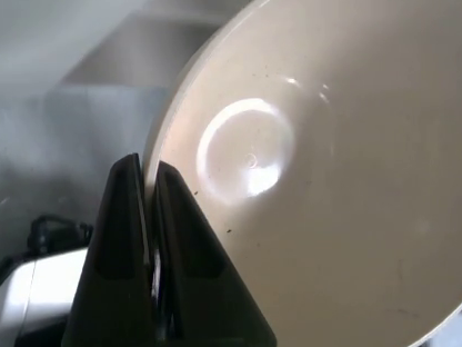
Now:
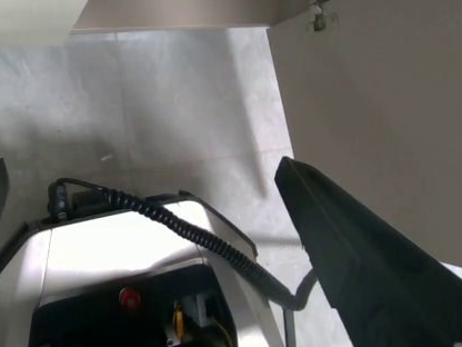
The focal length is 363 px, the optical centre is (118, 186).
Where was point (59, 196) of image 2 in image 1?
[41, 231]
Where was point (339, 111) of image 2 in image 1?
hidden
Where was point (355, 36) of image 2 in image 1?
hidden
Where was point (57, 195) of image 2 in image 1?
[39, 230]
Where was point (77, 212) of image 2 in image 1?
[54, 247]
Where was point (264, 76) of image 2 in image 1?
hidden
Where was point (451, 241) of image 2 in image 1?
hidden
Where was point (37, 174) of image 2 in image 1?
[11, 212]
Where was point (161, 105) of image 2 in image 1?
[125, 151]
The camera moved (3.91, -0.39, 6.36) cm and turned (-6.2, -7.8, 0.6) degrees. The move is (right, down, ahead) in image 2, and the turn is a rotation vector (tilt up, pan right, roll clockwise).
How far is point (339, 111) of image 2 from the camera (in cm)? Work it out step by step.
Same point in image 1: hidden, so can't triangulate
Depth ≈ 61.9 cm
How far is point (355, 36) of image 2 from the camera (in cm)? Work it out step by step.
Same point in image 1: hidden, so can't triangulate
Depth ≈ 54.7 cm
